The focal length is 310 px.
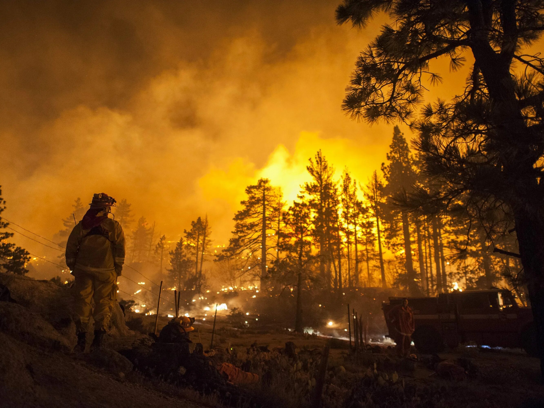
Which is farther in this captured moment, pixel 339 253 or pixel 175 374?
pixel 339 253

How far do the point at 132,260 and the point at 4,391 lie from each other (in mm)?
78671

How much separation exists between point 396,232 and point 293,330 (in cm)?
1698

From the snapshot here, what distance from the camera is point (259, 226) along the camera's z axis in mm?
30658

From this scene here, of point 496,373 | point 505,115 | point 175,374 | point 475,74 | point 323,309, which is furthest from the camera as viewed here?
point 323,309

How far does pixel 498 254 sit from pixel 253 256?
82.9ft

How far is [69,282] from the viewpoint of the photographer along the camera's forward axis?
14.3 meters

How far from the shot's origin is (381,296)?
2852cm

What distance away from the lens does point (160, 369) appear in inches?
199

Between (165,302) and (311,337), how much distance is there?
31.7 m

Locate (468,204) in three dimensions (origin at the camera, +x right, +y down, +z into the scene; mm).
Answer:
(3122, 6, 5012)

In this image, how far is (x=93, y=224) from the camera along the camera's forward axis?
5165 mm

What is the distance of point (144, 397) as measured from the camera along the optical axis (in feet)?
12.0

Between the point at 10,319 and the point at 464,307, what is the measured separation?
13.5m

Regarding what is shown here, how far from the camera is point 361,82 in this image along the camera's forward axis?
264 inches

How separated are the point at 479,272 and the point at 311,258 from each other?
17.7m

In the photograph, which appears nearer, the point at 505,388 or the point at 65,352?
the point at 65,352

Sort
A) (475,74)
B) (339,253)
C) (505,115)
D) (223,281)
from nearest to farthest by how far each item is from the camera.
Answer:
(505,115), (475,74), (339,253), (223,281)

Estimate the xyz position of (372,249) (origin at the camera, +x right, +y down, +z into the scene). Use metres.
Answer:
(11.79, 5.32, 36.45)

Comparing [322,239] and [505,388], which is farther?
[322,239]

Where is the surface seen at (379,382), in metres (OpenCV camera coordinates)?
(2.16, 3.63, 6.30)

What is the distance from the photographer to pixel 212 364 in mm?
5511

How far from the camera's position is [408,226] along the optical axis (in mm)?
32500
